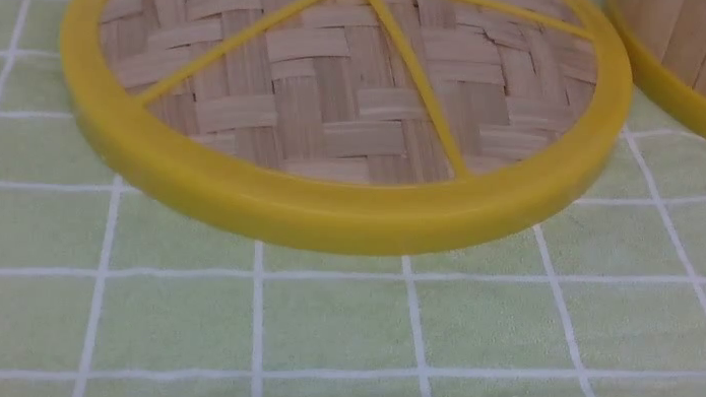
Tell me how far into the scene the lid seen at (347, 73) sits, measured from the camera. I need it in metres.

0.326 metres

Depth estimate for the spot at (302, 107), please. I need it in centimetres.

31.5 centimetres

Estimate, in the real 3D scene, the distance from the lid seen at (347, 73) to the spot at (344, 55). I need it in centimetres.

0.9 centimetres

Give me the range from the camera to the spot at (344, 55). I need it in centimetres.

33.2 centimetres

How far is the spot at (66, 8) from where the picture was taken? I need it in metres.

0.389 metres

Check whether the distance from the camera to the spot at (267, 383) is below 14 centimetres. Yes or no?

no

